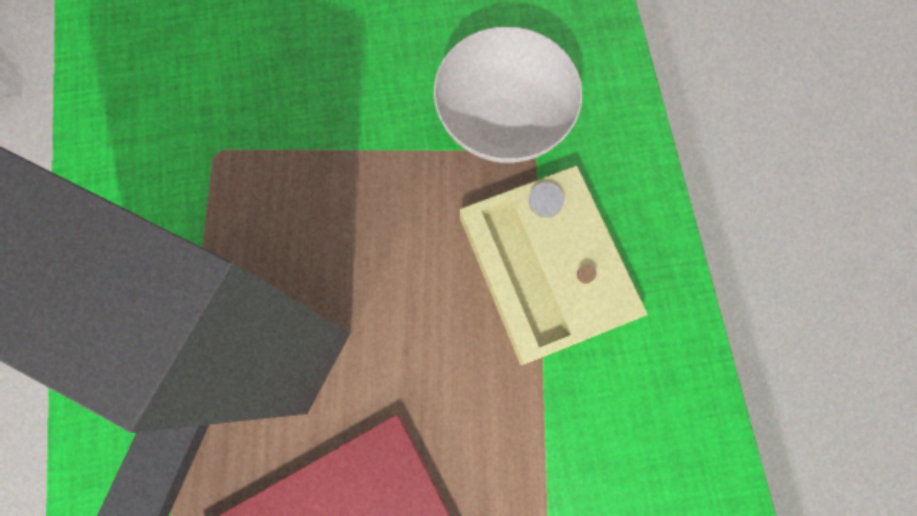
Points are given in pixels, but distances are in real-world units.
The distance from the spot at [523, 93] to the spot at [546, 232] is 12.7 cm.
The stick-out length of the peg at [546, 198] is 0.6 cm.
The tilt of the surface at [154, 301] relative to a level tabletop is 0°.
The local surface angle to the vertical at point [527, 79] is 40°.
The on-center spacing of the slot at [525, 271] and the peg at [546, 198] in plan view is 5.8 cm.
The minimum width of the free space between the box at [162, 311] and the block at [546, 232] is 11.2 cm.
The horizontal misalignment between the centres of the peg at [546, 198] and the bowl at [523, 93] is 8.3 cm.
